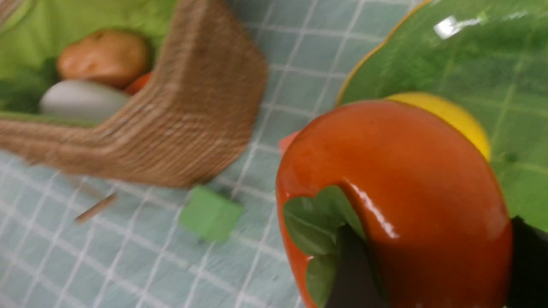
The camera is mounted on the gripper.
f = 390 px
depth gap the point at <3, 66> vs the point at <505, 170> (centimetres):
12.3
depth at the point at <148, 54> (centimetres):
40.7
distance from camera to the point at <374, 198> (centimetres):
9.4
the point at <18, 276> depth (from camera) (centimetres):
44.0
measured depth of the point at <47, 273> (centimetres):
42.3
